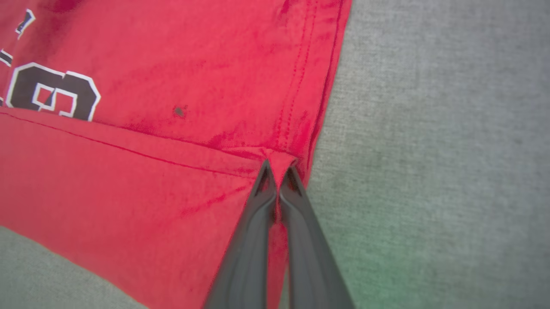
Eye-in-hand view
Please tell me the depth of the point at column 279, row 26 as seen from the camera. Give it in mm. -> 116 millimeters
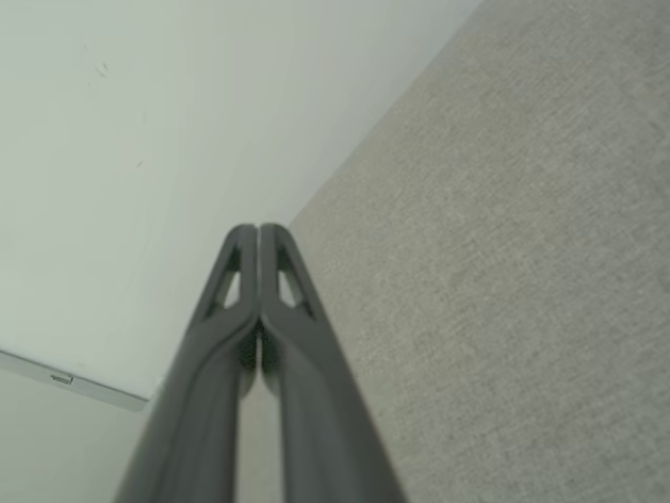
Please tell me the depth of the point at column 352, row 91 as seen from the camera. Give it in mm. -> 618 millimeters
